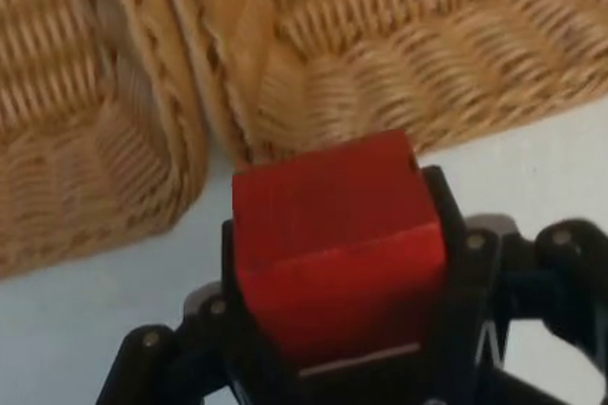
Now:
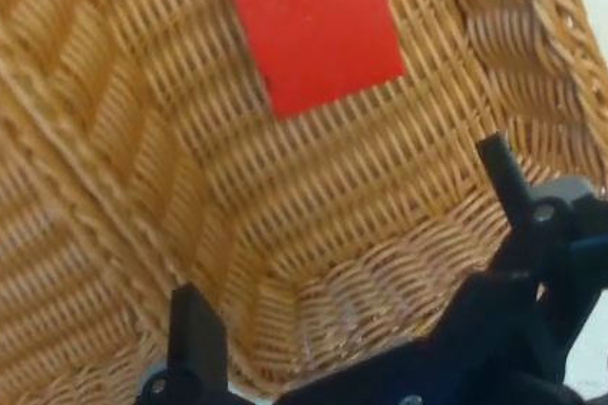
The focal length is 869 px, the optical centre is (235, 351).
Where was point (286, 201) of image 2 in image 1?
out of view
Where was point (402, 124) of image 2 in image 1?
out of view
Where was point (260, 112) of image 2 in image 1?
out of view
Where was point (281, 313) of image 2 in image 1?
[289, 88]
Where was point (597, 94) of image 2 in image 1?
out of view
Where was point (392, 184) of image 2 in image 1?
out of view
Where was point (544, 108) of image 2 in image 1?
out of view
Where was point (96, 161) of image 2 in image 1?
out of view
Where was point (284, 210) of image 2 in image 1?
out of view
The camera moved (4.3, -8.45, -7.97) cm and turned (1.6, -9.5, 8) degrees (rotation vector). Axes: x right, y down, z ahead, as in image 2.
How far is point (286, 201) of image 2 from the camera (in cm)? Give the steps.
In image 1: out of view, so can't triangulate
Depth by eye ≈ 41.5 cm
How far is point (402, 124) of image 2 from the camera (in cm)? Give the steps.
In image 1: out of view, so can't triangulate
Depth by eye ≈ 39.2 cm
